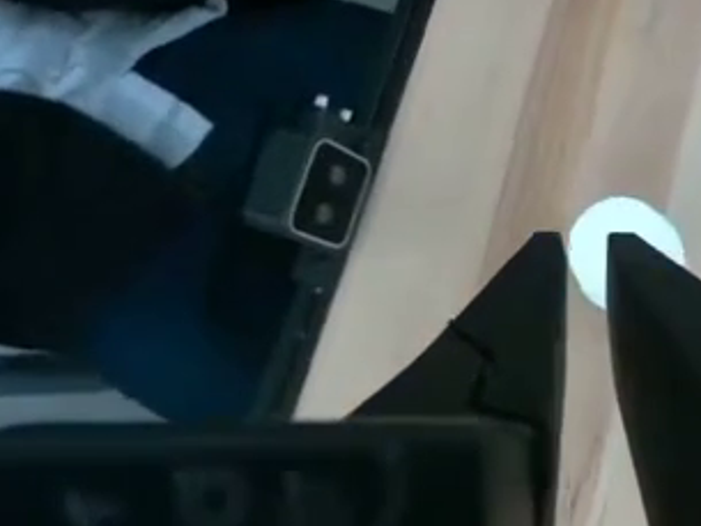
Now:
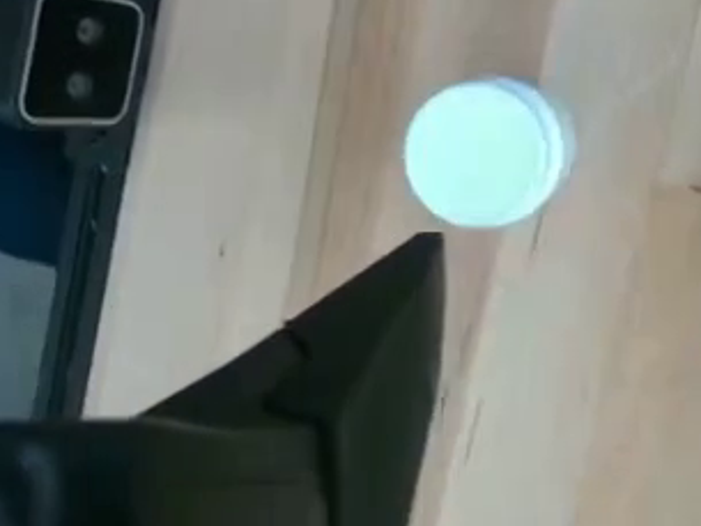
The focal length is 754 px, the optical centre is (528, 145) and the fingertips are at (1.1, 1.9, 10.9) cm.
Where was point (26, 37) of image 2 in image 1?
[301, 173]
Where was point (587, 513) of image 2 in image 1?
out of view
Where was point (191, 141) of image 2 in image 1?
[388, 271]
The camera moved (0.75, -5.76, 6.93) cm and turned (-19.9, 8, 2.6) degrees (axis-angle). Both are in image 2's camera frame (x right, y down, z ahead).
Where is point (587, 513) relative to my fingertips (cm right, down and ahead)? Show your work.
Match in image 1: out of view, so can't triangulate
Depth ≈ 25.8 cm
Right of the camera = (x - centre x) × depth / focal length = (587 - 528) × 25.8 / 754 = 2.0 cm
Down from the camera = (y - centre y) × depth / focal length = (513 - 145) × 25.8 / 754 = 12.6 cm
Offset = (right, down, depth) - fingertips = (2.0, 12.6, 25.8) - (1.1, 1.9, 10.9) = (0.9, 10.7, 14.9) cm
Would the fingertips close on that exact spot? no
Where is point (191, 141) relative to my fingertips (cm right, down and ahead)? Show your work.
Match in image 1: (388, 271)
Lens distortion: small
With the camera's turn undone = (388, 271) rotated by (19.9, -8, -2.6) degrees = (274, 15)
Shift in y = 15 - 141 = -126 px
Pixels from centre = 15 - 145 = -130 px
Depth = (focal length × move down - pixels from centre × move ahead) / shift = (754 × (-5.76) - (-130) × 6.93) / (-126) = (-4343.04 - (-900.9)) / (-126) = -3442.14 / (-126) = 27.3 cm
Right of the camera = (x - centre x) × depth / focal length = (191 - 528) × 27.3 / 754 = -12.2 cm
Down from the camera = (y - centre y) × depth / focal length = (141 - 145) × 27.3 / 754 = -0.1 cm
Offset = (right, down, depth) - fingertips = (-12.2, -0.1, 27.3) - (1.1, 1.9, 10.9) = (-13.3, -2.0, 16.4) cm
Would the fingertips close on that exact spot? no
